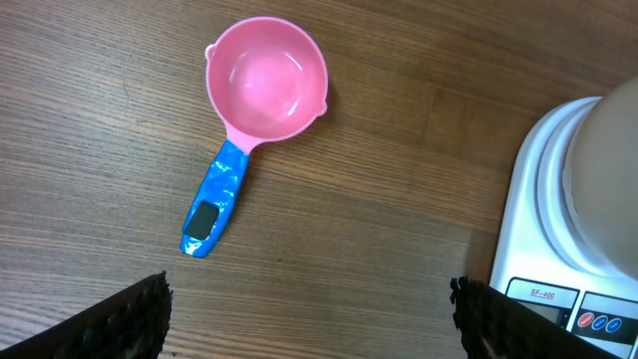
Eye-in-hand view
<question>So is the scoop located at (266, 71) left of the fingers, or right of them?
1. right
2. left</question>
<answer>2.</answer>
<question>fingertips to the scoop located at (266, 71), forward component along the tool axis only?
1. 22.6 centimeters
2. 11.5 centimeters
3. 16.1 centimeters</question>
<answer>3.</answer>
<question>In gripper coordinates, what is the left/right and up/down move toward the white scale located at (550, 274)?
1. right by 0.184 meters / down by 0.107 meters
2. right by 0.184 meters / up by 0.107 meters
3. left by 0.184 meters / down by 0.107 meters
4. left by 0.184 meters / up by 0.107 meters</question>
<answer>1.</answer>
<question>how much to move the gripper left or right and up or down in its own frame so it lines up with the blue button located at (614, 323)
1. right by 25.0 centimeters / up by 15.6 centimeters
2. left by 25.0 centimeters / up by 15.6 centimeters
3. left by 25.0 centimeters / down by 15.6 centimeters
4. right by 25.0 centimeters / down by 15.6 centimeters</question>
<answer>4.</answer>
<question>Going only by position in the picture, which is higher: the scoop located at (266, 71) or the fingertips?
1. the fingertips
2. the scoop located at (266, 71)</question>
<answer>2.</answer>
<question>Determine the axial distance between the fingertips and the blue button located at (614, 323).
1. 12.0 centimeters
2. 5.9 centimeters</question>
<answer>1.</answer>
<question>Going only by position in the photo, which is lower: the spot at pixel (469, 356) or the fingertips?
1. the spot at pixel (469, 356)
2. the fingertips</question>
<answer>1.</answer>
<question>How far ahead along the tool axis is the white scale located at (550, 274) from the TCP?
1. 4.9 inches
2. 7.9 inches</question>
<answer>1.</answer>
